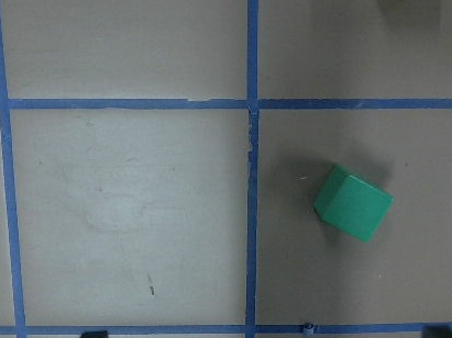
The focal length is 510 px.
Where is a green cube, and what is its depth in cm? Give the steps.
Pixel: (352, 204)
Opposite edges: (321, 187), (381, 221)
Apparent size = √((381 − 321)² + (221 − 187)²) = 69 px
True size ≈ 6.4 cm
Distance from the camera = focal length × true size ÷ apparent size = 510 × 6.4 ÷ 69 = 47.3 cm
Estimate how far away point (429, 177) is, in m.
0.51
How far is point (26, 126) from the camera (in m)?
0.49
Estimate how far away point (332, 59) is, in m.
0.48
